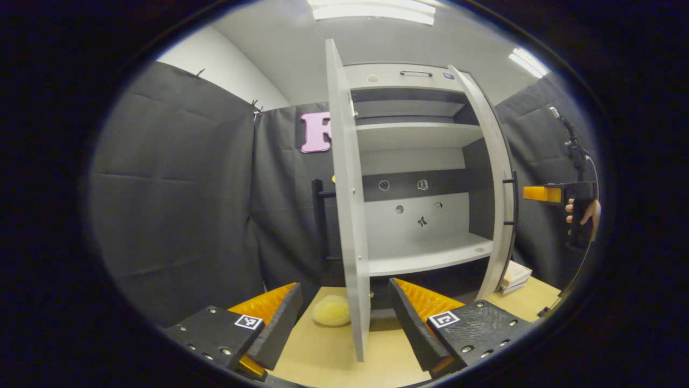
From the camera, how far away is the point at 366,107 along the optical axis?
59.6 cm

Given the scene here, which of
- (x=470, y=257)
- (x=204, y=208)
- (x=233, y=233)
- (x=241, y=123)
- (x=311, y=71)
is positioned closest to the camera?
(x=470, y=257)

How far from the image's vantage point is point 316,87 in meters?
2.137

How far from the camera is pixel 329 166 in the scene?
38.11 inches

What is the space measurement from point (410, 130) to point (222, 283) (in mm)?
1109

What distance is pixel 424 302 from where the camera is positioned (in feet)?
0.314

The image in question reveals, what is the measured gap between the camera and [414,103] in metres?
0.543

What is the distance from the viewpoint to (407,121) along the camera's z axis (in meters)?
0.677

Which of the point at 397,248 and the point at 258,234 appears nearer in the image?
the point at 397,248

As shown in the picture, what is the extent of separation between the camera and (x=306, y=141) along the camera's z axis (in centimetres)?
101.9

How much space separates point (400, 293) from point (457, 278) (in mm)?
713

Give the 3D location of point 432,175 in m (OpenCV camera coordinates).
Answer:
(0.391, -0.107, 0.678)

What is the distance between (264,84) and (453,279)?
2845mm

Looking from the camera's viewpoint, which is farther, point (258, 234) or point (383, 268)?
point (258, 234)

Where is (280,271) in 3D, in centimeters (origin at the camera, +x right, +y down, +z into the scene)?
(-38.3, 52.0, 91.0)

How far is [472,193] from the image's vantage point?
2.030 feet

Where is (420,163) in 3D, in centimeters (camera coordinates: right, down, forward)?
(33.7, -16.6, 69.0)

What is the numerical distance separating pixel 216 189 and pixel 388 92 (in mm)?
930

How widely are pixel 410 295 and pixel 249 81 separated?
230.9 centimetres

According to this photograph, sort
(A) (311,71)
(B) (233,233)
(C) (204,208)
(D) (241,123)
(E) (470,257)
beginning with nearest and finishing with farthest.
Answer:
(E) (470,257)
(C) (204,208)
(B) (233,233)
(D) (241,123)
(A) (311,71)

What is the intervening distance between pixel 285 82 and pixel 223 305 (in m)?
2.907

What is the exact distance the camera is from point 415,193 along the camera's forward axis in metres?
0.693
